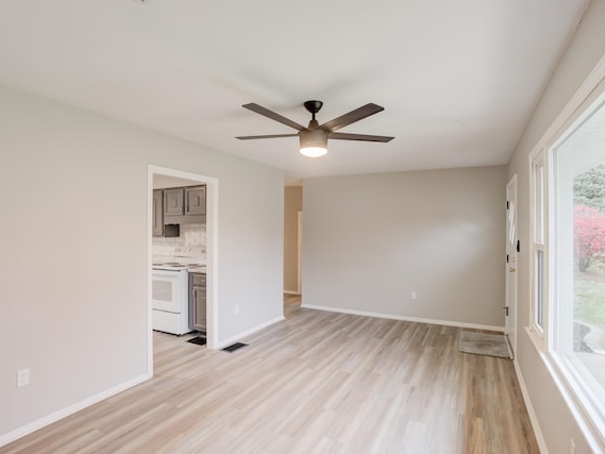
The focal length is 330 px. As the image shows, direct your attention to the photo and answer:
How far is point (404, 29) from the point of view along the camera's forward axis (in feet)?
5.20

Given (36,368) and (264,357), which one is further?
(264,357)

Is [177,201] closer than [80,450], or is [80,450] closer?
[80,450]

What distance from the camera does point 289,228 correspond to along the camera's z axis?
7.52m

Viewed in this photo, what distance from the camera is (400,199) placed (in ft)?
17.9

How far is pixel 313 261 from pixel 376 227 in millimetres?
1381

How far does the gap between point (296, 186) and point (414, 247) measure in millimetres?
3136

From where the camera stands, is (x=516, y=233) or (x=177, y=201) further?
(x=177, y=201)

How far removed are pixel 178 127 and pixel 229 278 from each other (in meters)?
1.99

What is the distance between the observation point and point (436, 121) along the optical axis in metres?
2.92

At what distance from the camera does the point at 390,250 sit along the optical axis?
18.2 feet

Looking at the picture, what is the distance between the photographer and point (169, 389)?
301 centimetres

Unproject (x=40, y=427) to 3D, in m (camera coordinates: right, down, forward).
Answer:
(-1.91, 1.46, 2.40)

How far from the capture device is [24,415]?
2335mm

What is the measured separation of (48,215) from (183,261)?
318 centimetres

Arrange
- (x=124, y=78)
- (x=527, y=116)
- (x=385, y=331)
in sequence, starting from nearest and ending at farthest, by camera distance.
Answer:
(x=124, y=78)
(x=527, y=116)
(x=385, y=331)

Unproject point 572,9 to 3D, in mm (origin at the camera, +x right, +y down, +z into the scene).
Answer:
(1159, -935, 1410)

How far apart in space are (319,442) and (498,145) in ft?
11.4

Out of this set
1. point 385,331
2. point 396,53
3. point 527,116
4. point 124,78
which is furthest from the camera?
point 385,331

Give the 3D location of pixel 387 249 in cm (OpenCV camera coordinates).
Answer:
(144, 38, 557)

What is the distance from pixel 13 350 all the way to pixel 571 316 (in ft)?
12.0

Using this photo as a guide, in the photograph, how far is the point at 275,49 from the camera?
1783 millimetres

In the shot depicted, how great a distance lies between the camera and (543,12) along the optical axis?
4.74 ft
